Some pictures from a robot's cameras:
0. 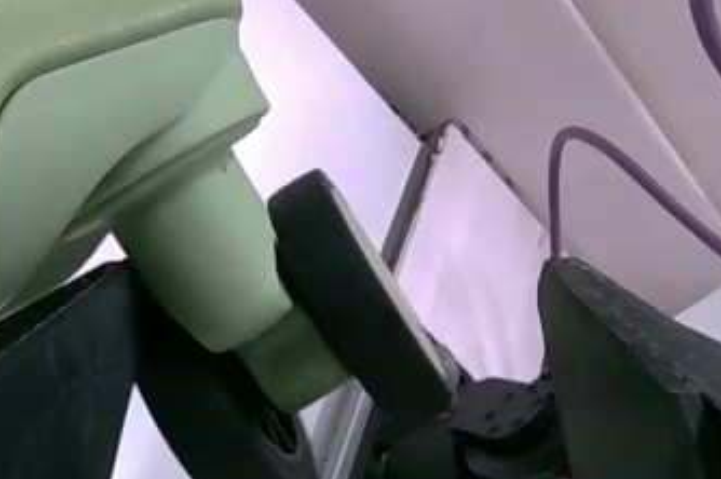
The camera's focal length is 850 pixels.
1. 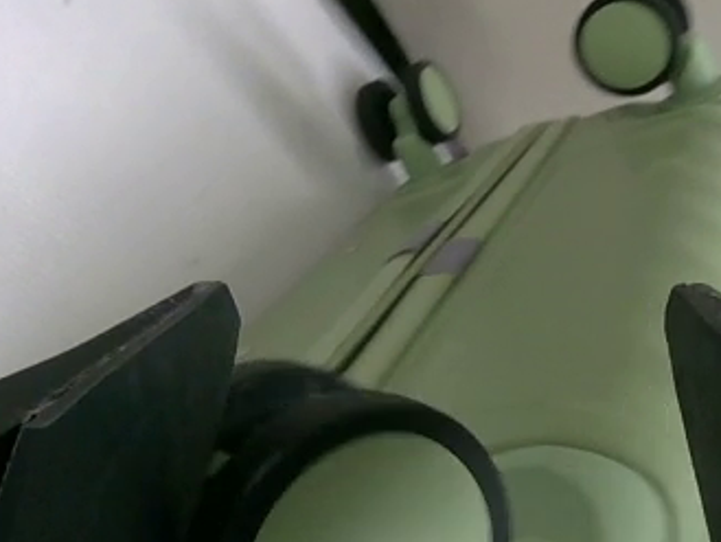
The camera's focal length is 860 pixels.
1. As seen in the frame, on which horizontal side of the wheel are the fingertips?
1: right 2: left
2
